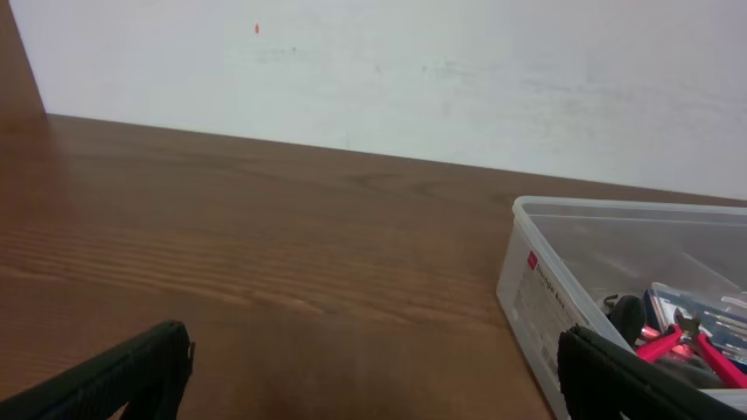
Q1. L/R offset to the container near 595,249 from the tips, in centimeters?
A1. The left-right offset of the container near 595,249 with respect to the end effector is 21.1 cm right.

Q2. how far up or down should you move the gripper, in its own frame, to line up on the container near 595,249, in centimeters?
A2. For the arm to point straight at the container near 595,249, its up/down shift in the end effector's frame is 12.1 cm down.

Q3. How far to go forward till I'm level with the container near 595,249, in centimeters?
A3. Measured along the approach axis, the fingertips are short of the container near 595,249 by 24.0 cm.

